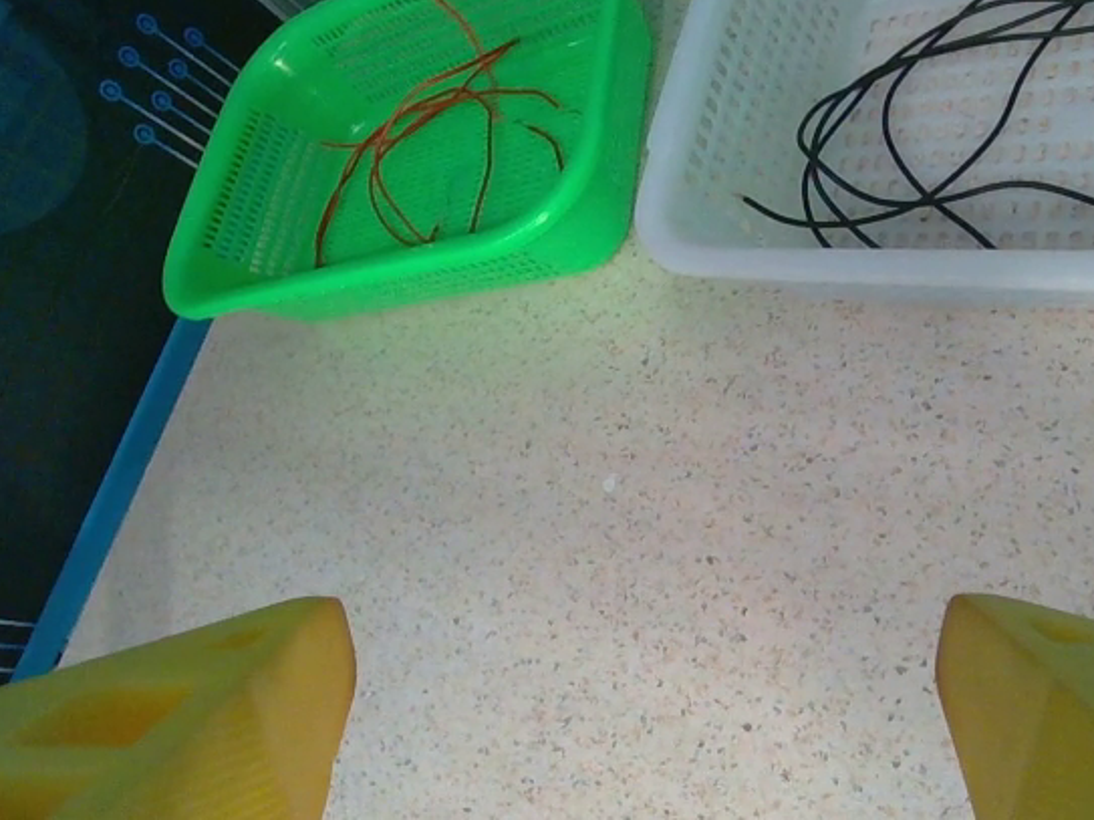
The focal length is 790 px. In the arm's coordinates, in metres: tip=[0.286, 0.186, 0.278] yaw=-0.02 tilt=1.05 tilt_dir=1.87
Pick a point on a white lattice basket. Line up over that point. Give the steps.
White lattice basket: pixel (891, 266)
Spot straight below the gripper: (980, 733)
Offset right in the image: about 0.015 m (measured parallel to the ground, though from here the point appears left of the landing spot)
Offset up in the image: about 0.141 m
Image right, in the arm's axes = (cos(yaw), sin(yaw)) = (cos(-0.02), sin(-0.02)) = (1.000, -0.020)
Image up, in the arm's axes = (-sin(yaw), cos(yaw)) = (0.020, 1.000)
Move = offset right * image right + offset up * image up = 0.015 * (1.000, -0.020) + 0.141 * (0.020, 1.000) = (0.018, 0.141) m
New position = tip + move = (0.286, 0.186) + (0.018, 0.141) = (0.304, 0.327) m
Distance to move = sqrt(0.018^2 + 0.141^2) = 0.142 m
Already lined up (within 0.02 m)? 0.142 >= 0.02, so no
